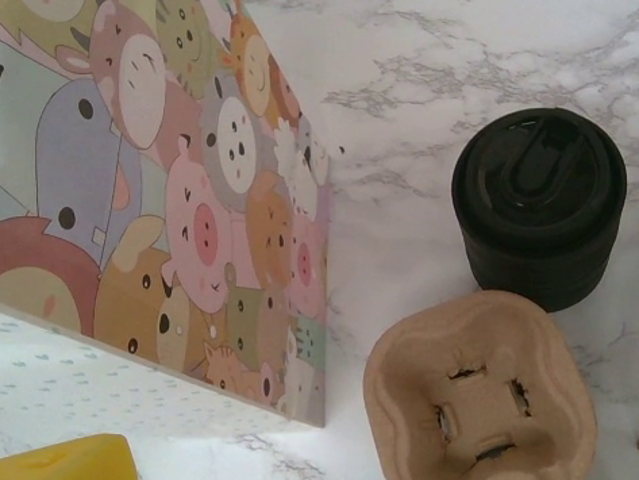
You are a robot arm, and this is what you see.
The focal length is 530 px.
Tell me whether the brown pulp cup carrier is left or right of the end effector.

right

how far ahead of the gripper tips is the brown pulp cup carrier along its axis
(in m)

0.161 meters

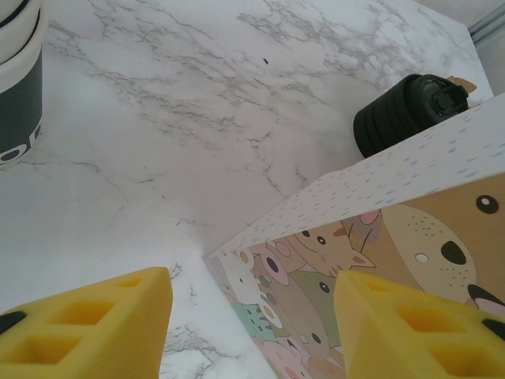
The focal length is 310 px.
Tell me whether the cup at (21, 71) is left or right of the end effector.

left

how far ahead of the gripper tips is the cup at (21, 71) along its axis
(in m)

0.062 meters

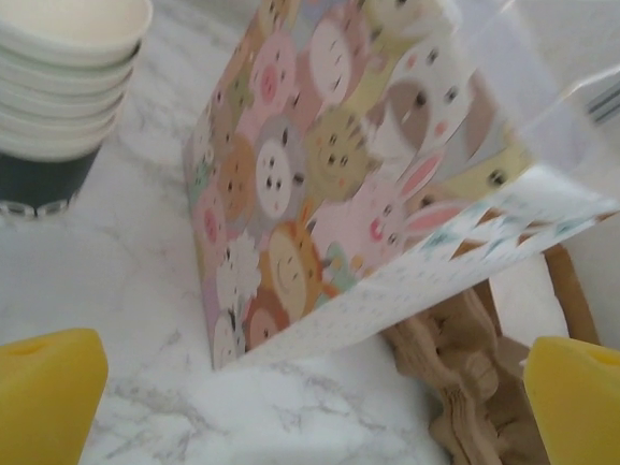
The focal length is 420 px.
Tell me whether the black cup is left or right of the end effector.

left

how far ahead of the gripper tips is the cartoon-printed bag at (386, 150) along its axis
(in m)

0.109 meters

